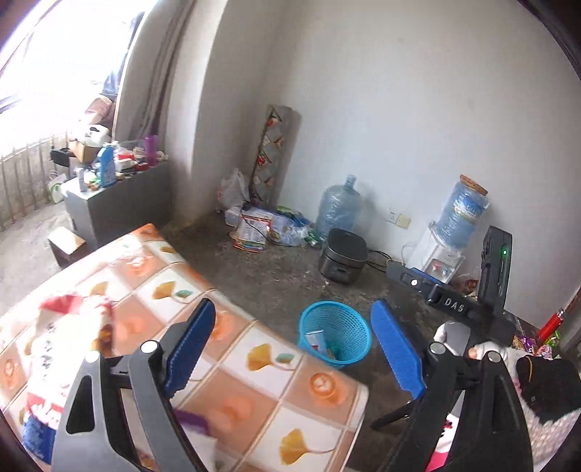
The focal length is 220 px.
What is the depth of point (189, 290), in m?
0.35
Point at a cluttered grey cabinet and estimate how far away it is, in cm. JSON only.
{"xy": [120, 196], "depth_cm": 80.6}
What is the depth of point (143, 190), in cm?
96.3
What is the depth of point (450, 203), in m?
1.11
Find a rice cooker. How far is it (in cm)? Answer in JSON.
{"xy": [343, 259], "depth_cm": 109.9}
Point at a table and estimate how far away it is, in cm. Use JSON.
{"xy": [254, 363], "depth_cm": 28.0}
